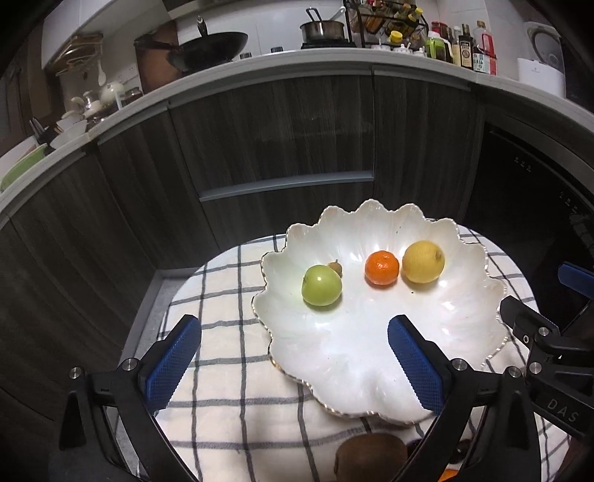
Prompt: Taking the checked cloth at (230, 370) as the closer one, how much farther is the tangerine at (382, 267) (mm)?
Response: 35

Prompt: Now determine: the point at (217, 293) or the white scalloped dish at (371, 352), which is farther from the camera?
Response: point at (217, 293)

Prompt: how much farther is the small brown fruit at (335, 267) compared to the lemon at (423, 261)
[mm]
Response: 43

Prompt: Do you think the point at (136, 210) or the green apple at (322, 285) is closer to the camera?
Response: green apple at (322, 285)

Prompt: dist the tangerine at (382, 267) to the checked cloth at (230, 370) (mm)?
Response: 220

Prompt: How much is the distance from the green apple at (322, 285) to the white scalloped dish at (371, 352) (mm)?
Response: 95

